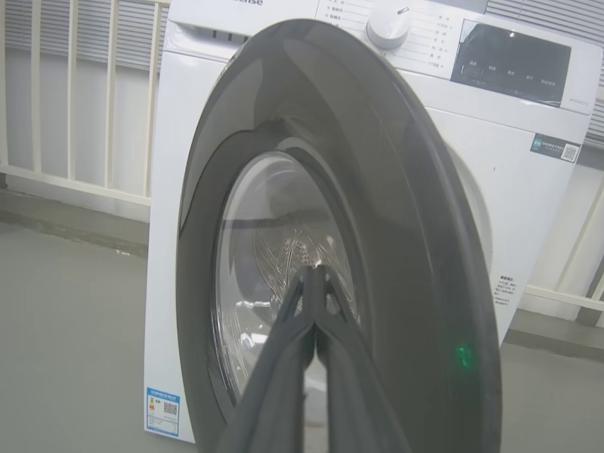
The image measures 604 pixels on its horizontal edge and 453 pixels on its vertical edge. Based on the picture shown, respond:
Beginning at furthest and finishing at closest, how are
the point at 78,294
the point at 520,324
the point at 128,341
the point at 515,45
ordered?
1. the point at 520,324
2. the point at 78,294
3. the point at 128,341
4. the point at 515,45

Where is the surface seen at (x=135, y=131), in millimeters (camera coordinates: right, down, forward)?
(-637, -367, 1224)

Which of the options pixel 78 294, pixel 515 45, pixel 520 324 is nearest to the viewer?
pixel 515 45

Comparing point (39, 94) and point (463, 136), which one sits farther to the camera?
point (39, 94)

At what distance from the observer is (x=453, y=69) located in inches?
15.87

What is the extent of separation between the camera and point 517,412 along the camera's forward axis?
830 millimetres

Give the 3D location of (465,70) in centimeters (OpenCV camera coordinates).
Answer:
(22.4, -21.4, 40.2)

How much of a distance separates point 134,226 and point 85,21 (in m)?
0.786

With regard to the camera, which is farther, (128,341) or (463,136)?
(128,341)

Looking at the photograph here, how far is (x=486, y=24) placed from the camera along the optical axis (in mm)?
395

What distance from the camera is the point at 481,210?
0.419m

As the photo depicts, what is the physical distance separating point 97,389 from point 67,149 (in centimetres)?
102.4

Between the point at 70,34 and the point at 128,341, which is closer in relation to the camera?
the point at 128,341

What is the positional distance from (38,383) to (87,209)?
3.159ft

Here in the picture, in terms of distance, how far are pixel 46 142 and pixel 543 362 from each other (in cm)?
213.2

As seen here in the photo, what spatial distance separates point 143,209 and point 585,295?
1936mm

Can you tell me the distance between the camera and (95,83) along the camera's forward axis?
119.9 centimetres

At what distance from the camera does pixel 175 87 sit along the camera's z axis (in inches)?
16.94

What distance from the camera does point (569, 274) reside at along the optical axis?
1179 millimetres

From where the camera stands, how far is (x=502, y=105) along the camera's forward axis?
40.1cm

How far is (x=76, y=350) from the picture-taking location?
31.02 inches

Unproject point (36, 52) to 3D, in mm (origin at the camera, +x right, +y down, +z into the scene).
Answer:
(-992, -650, 1161)

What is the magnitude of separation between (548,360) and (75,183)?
199.8 centimetres
